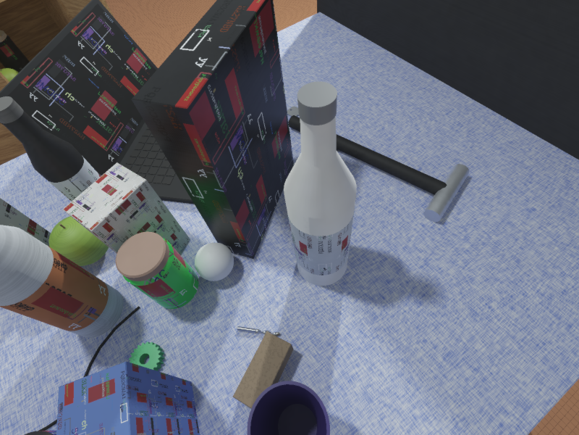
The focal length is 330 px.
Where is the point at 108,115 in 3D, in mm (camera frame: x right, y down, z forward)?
(-348, -195, 624)

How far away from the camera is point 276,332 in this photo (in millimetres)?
444

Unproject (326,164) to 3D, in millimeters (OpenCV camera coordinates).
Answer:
(33, -47, 288)

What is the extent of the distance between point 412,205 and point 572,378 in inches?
11.42

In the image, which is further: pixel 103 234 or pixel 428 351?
pixel 428 351

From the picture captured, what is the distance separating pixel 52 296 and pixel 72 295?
0.02 metres

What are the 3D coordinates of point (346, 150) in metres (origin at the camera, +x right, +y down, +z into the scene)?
(0.103, -0.122, 0.591)

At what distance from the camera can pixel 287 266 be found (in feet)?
1.64

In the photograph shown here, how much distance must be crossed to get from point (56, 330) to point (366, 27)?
0.87 meters

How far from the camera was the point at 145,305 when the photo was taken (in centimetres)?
48.7

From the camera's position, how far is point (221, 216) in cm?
41.9

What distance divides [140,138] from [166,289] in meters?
0.39

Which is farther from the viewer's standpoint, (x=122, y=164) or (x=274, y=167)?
(x=122, y=164)

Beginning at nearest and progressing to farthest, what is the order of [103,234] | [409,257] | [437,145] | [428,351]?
[103,234]
[428,351]
[409,257]
[437,145]

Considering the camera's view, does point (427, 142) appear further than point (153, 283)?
Yes

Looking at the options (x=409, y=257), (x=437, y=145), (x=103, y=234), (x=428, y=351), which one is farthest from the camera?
(x=437, y=145)

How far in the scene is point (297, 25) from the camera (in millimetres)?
868

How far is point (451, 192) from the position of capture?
51.2 cm

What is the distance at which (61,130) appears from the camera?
54.9cm

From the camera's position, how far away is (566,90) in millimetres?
512

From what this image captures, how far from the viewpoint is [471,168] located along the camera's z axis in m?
0.56

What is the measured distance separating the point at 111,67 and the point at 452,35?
661 millimetres

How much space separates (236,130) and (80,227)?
30.6 centimetres
